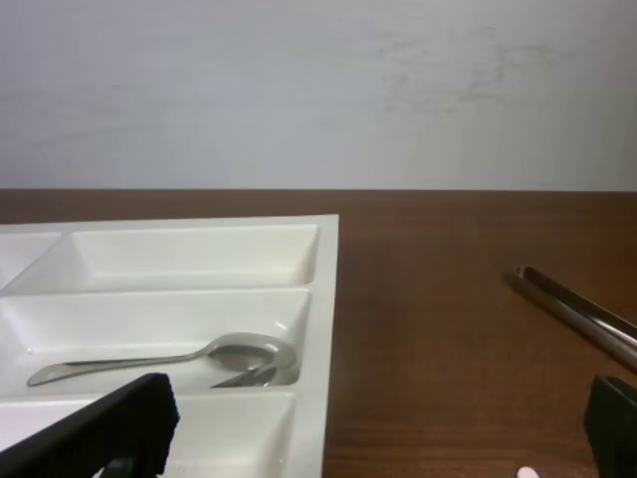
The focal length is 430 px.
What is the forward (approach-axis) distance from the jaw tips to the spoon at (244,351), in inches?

Roughly 7.5 inches.

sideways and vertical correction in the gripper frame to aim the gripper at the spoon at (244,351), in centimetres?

It's 10.2 centimetres left and 14.5 centimetres down in the gripper's frame.

